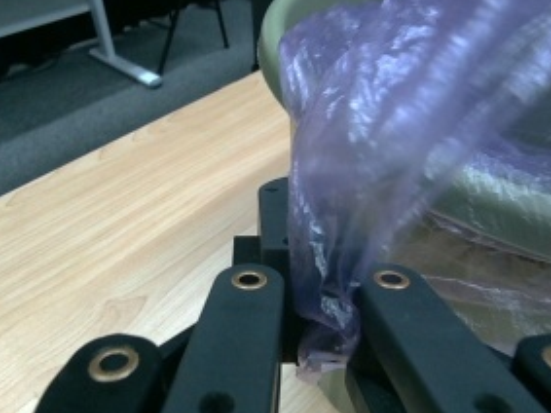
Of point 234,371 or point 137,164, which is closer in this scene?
point 234,371

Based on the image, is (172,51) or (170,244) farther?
(172,51)

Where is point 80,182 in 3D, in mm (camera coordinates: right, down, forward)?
(-181, -23, 386)

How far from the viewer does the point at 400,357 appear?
6.0cm

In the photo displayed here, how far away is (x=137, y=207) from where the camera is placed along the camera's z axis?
36.4 cm

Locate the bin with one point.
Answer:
(530, 217)

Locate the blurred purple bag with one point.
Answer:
(392,121)

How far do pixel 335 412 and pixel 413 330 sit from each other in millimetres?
206

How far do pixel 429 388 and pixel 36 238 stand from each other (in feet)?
1.160

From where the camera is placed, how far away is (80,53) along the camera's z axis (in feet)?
6.705

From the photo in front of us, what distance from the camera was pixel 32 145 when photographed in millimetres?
1497

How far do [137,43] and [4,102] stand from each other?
69.5 centimetres

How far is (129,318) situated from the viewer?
0.284m

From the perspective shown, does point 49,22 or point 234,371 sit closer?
point 234,371

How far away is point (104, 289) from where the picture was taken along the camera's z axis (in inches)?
11.86

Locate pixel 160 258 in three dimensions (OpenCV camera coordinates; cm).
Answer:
(-8.9, 4.0, 32.4)

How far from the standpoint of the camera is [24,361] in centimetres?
26.0

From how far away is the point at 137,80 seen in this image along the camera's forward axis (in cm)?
184.7
